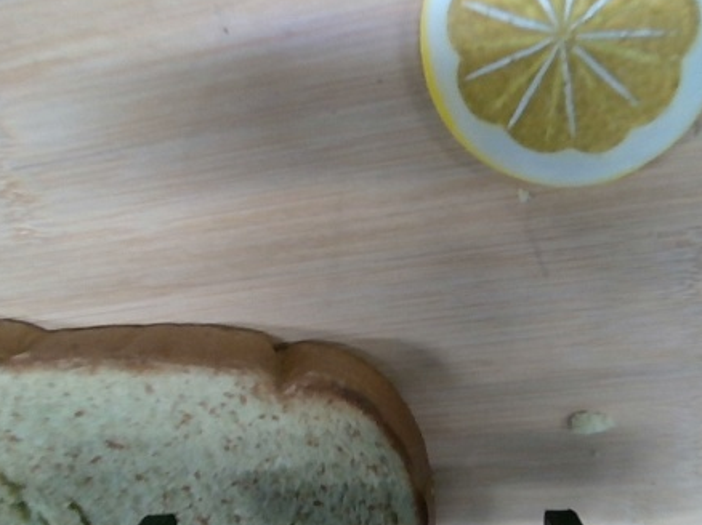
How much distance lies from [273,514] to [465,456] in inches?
2.09

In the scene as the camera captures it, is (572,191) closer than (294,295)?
Yes

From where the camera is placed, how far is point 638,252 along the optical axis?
0.436 feet

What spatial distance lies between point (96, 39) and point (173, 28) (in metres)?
0.018

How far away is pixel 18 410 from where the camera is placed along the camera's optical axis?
16.4 centimetres

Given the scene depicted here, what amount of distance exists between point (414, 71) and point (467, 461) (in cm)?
10.1

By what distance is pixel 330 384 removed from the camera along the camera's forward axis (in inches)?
5.76

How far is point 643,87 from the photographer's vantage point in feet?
0.389

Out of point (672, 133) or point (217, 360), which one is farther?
point (217, 360)

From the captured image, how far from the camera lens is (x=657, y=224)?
13.0 cm

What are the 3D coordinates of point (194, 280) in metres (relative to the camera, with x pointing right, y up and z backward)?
(-0.039, -0.005, -0.159)

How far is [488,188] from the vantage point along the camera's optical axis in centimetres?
13.5

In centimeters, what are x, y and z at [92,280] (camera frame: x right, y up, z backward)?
(-6.6, -0.5, -16.5)

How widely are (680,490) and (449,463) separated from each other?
61 mm

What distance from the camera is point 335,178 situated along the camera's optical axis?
0.463ft

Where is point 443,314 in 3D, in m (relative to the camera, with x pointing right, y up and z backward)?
(0.022, -0.013, -0.148)

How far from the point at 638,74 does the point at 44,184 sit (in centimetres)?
13.7

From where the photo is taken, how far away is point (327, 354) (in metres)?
0.156

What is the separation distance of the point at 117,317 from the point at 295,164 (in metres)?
0.067

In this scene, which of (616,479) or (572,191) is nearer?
(572,191)

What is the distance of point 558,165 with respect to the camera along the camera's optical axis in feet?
0.420
